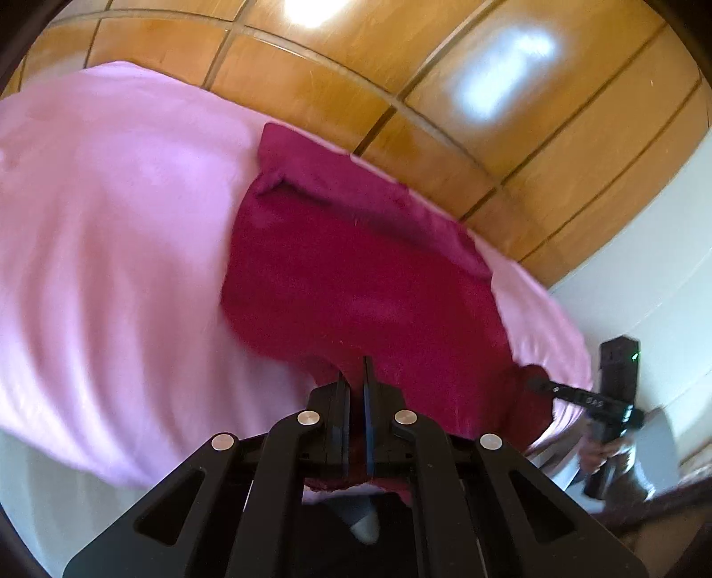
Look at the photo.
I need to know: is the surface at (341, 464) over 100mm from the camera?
no

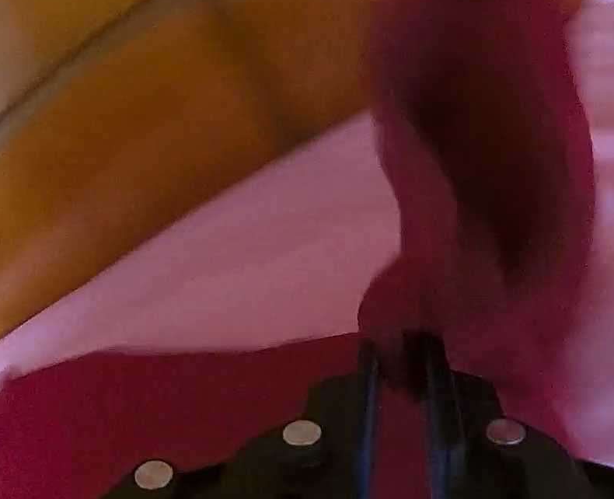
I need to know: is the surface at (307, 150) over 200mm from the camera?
yes

